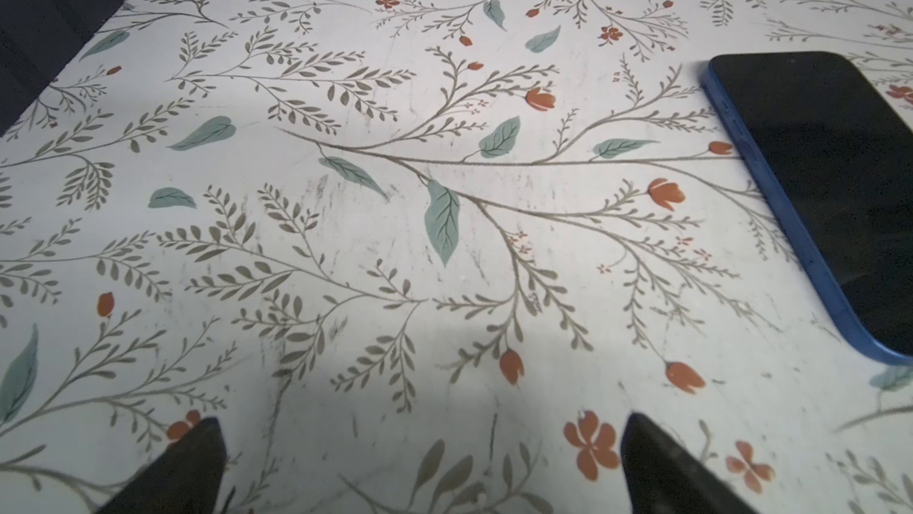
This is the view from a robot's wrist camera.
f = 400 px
Operator: Compute the displacement from the fingertips to the black phone at [885, 229] in the end-effector frame.
Robot: Right 18.0 cm, up 1.2 cm and forward 7.2 cm
